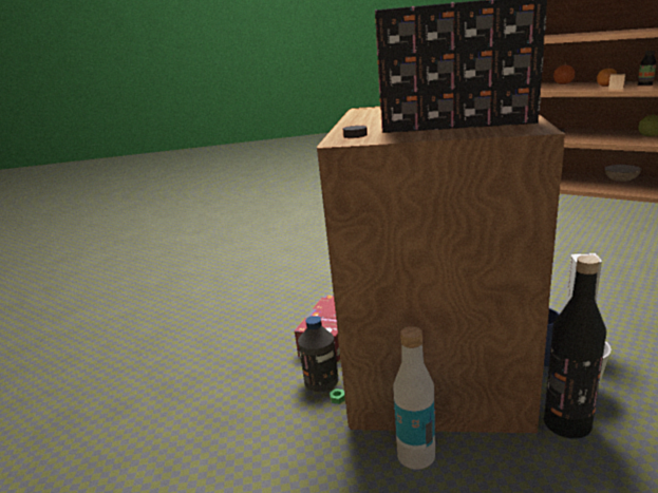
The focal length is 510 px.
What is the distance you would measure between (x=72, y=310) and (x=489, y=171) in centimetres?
120.8

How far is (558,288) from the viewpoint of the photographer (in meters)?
1.242

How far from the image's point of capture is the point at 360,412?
0.846 meters

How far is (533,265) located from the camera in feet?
2.286

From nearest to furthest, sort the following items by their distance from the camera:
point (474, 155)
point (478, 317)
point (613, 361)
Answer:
1. point (474, 155)
2. point (478, 317)
3. point (613, 361)

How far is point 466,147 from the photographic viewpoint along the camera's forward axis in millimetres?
652

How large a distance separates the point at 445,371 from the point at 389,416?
13.3cm

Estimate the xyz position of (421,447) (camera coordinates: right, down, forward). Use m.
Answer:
(0.141, 0.305, 0.750)

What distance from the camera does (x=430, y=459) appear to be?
768mm

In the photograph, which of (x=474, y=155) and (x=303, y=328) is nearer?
(x=474, y=155)

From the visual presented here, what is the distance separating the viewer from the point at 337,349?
3.427ft

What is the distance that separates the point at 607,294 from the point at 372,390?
0.717m

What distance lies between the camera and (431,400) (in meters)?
0.730

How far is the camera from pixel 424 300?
0.746 m

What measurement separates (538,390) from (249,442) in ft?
1.594

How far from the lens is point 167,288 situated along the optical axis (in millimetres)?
1484

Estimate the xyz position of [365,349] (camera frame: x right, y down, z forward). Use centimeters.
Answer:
(5.9, 16.4, 79.6)

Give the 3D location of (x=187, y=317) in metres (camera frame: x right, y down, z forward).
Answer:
(-0.358, 0.182, 1.311)

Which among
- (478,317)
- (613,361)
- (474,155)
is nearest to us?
(474,155)

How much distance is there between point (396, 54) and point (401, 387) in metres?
0.465

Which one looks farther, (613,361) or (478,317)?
(613,361)

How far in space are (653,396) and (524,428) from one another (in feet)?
0.840
